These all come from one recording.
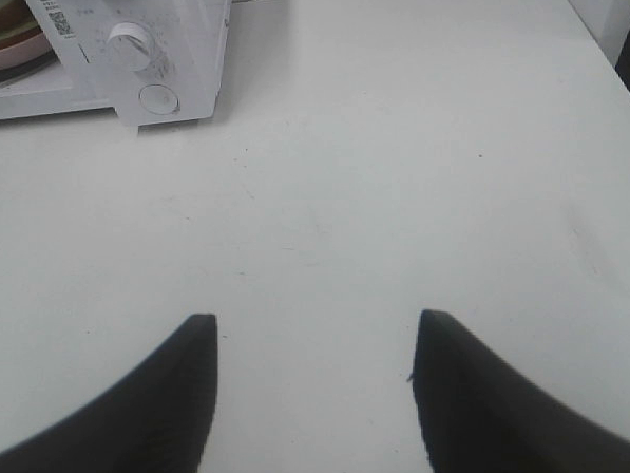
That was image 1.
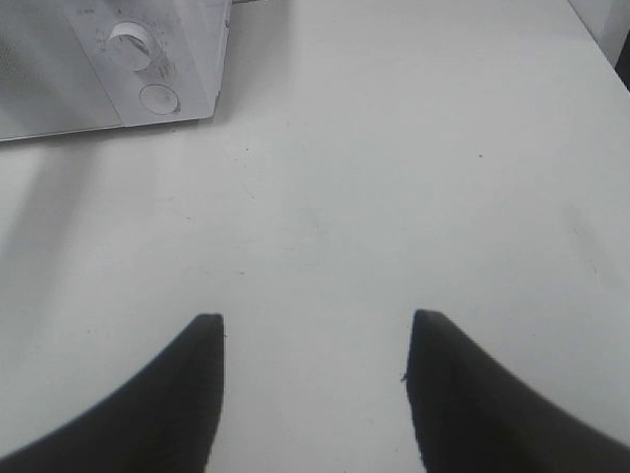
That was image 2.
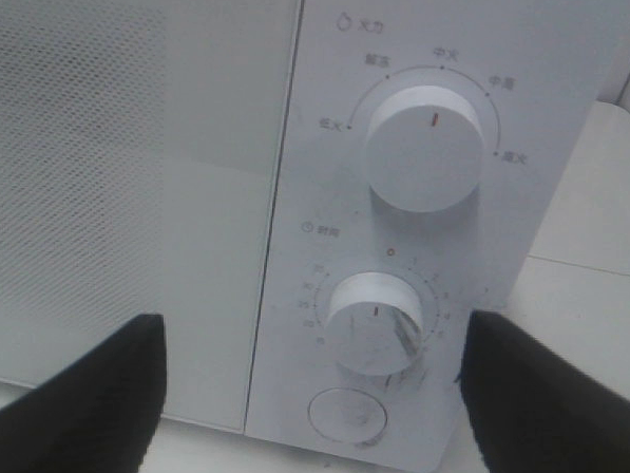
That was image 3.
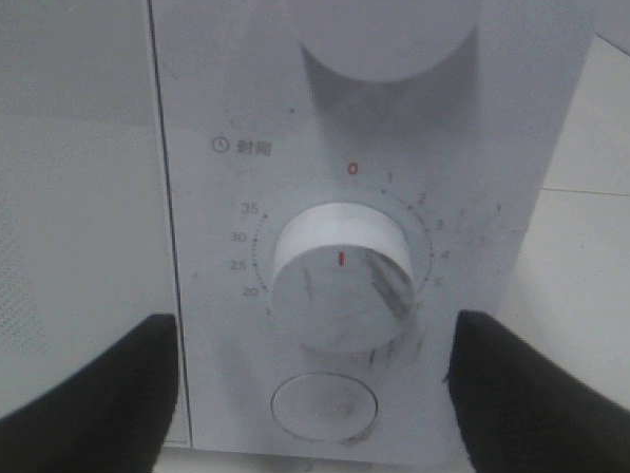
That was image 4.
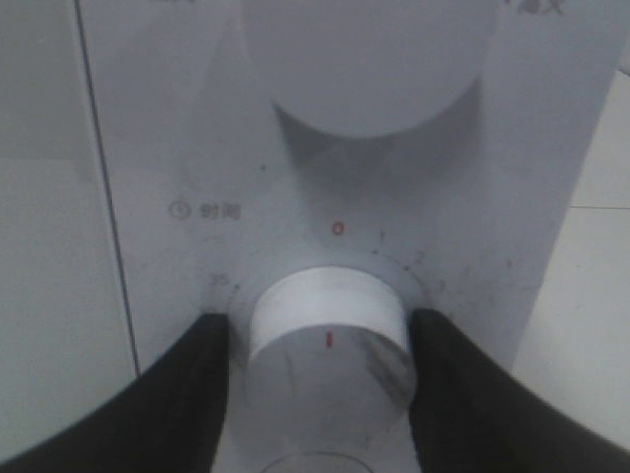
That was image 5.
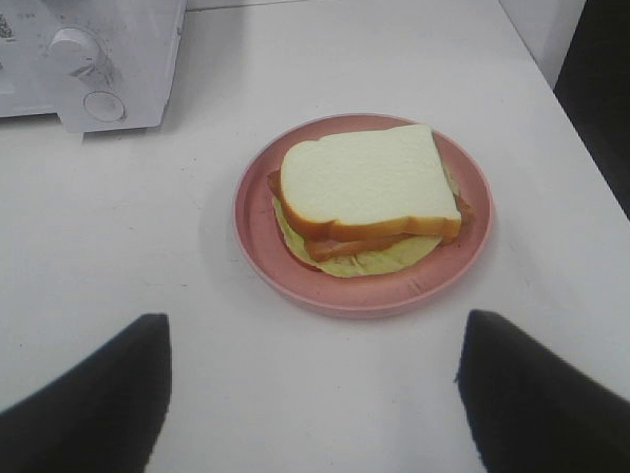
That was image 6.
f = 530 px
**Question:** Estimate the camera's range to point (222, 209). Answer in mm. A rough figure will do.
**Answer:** 469 millimeters

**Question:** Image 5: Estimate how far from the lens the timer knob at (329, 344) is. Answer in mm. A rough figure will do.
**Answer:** 107 millimeters

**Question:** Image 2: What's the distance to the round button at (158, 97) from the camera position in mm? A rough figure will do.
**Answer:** 502 millimeters

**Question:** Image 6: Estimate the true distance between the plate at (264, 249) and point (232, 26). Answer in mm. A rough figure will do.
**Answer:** 362 millimeters

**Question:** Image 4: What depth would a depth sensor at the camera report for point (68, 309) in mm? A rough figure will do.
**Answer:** 162 millimeters

